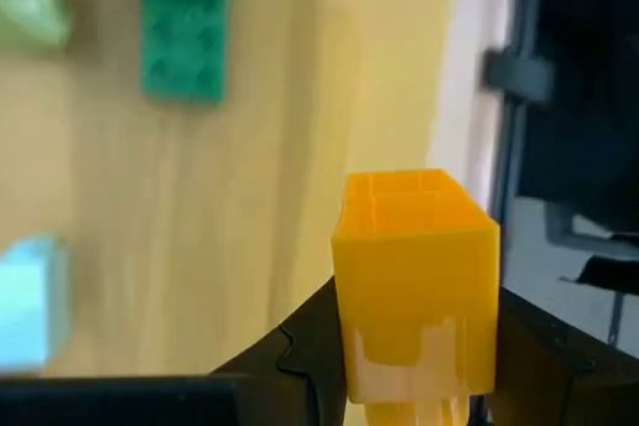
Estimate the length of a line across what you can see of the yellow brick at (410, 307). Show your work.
True span ~ 3.1 cm
Edges: (338, 307), (497, 307)
Span in pixels = 497 - 338 = 159 px
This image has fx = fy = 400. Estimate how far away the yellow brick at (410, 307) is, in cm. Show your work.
Depth = focal length * true span / span in pixels = 400 * 3.1 / 159 = 7.8 cm
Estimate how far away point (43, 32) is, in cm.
13.6
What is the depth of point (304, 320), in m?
0.077
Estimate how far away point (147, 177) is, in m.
0.179
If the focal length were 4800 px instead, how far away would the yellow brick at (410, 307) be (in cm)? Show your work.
Depth = focal length * true span / span in pixels = 4800 * 3.1 / 159 = 93.6 cm
